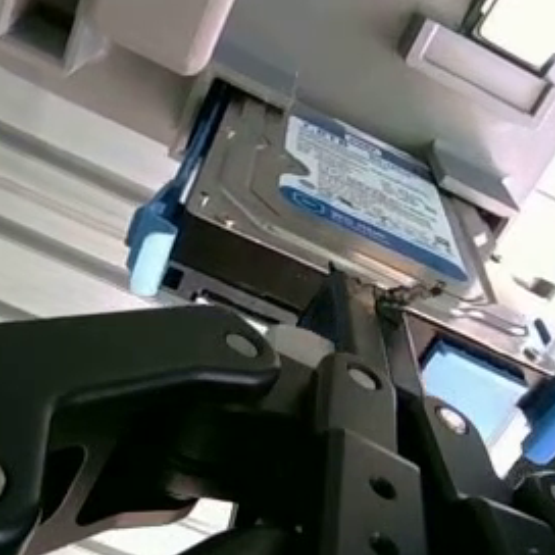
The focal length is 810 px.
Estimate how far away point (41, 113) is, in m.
0.325
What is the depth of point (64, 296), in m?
0.367
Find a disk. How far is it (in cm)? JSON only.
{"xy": [347, 196], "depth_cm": 23.7}
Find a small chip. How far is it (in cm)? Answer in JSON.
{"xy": [535, 13], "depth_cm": 28.6}
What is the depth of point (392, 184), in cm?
27.0
